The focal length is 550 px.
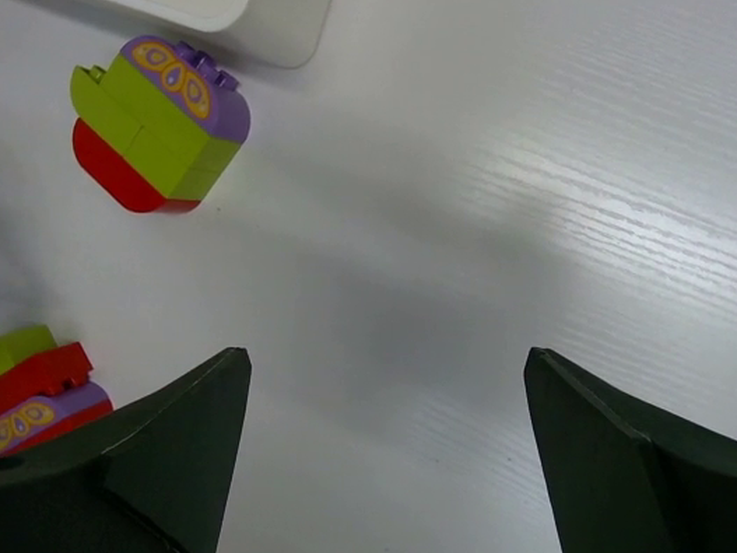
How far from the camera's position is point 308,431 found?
295mm

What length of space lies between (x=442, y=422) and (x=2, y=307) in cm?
27.4

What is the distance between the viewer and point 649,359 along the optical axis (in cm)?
24.5

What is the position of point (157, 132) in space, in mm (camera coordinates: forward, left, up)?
(267, 100, 69)

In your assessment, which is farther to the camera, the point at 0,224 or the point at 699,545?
the point at 0,224

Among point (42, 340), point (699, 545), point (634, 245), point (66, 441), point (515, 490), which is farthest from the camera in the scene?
point (42, 340)

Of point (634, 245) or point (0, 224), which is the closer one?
point (634, 245)

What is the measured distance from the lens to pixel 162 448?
0.308ft

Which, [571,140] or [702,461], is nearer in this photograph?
[702,461]

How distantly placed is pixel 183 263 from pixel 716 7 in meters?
0.281

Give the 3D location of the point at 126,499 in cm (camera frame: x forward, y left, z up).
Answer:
(8.2, 3.5, -3.3)

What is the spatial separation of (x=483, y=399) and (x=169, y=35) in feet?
0.796

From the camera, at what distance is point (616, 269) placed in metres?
0.245

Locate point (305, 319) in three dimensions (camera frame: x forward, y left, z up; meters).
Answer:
(0.289, 0.033, -0.023)

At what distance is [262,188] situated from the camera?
0.288 meters

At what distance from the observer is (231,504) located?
0.313 meters

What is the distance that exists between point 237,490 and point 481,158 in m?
0.223

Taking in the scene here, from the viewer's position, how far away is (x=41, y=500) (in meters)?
0.062

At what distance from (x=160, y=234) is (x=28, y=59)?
0.417 ft

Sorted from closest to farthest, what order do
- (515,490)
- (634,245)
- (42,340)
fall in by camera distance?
(634,245), (515,490), (42,340)

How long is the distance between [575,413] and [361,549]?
225 millimetres

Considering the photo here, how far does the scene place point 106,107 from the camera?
273 millimetres

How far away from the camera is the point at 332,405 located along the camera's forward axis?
0.290 metres
